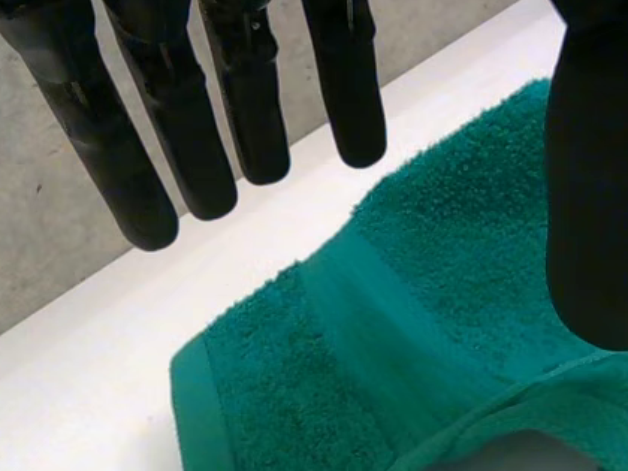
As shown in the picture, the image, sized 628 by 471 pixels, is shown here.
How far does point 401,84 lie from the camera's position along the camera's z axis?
2.328ft

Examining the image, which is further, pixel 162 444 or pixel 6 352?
pixel 6 352

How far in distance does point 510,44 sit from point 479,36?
5.93 inches

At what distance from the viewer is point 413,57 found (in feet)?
2.552

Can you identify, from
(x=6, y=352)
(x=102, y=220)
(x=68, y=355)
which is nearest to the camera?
(x=68, y=355)

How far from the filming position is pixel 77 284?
621 mm

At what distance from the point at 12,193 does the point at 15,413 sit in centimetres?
29.6

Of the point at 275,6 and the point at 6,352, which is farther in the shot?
the point at 275,6

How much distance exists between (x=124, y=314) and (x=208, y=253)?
0.257 ft

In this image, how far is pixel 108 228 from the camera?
62.9 cm

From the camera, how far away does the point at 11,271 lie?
593mm

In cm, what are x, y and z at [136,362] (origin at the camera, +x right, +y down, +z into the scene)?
(-10.2, 7.3, 33.6)

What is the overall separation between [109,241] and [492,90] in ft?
1.346

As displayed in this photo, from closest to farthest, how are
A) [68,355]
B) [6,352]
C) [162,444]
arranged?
[162,444] < [68,355] < [6,352]

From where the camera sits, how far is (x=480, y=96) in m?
0.480

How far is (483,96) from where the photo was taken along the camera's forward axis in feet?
1.558

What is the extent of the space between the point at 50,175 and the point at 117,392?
14.15 inches

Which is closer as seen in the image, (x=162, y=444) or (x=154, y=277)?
(x=162, y=444)

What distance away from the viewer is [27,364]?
0.439 m

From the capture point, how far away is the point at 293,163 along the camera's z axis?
607 mm

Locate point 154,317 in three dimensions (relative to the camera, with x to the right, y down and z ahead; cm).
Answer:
(-10.5, 5.5, 39.1)

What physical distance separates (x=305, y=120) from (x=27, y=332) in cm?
38.5

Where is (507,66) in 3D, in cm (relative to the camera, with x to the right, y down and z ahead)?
(17.1, -14.9, 52.6)
